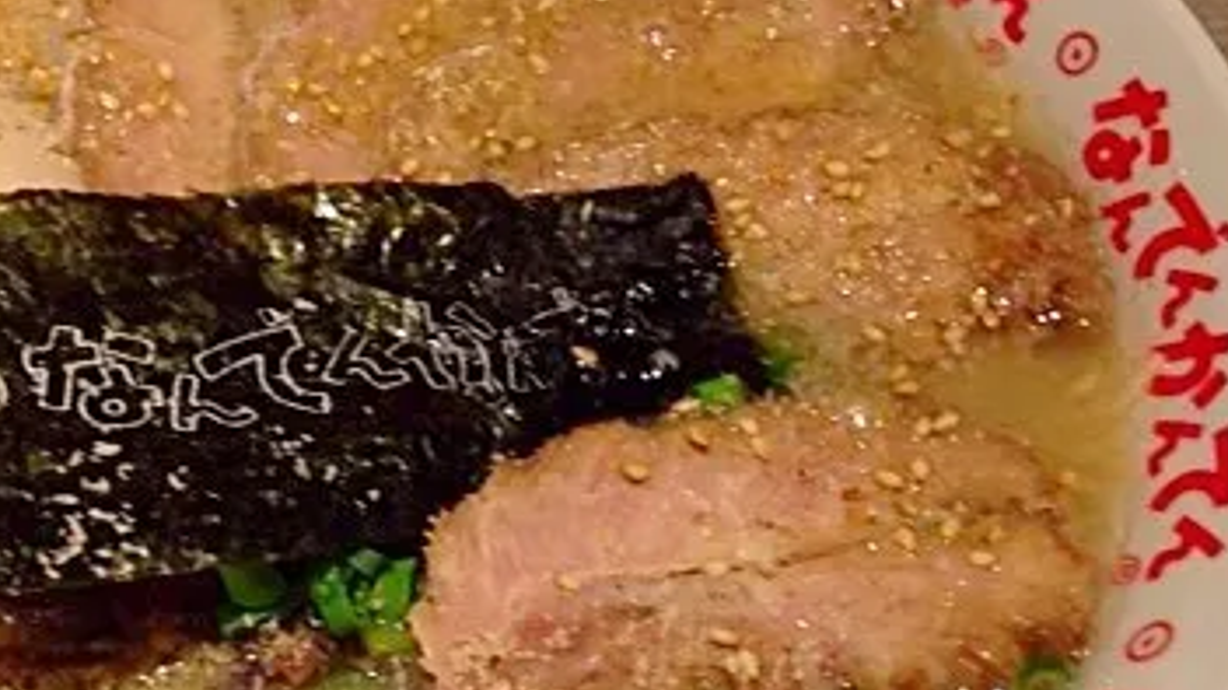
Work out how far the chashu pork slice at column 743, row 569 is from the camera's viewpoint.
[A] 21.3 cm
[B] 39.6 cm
B

